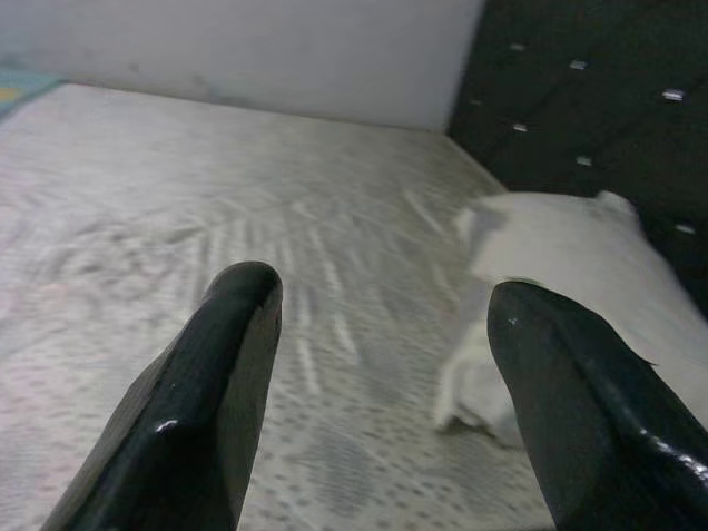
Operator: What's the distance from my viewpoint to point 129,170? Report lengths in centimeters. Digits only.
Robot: 88.7
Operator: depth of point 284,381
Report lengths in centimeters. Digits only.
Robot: 52.8
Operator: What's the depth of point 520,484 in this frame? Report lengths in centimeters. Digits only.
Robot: 47.7
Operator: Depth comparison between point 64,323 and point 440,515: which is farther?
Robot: point 64,323
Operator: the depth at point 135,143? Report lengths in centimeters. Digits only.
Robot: 99.5
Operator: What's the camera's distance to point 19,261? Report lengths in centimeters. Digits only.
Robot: 61.4
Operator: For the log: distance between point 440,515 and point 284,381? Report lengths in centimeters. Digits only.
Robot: 21.6
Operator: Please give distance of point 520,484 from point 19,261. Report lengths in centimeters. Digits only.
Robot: 68.4
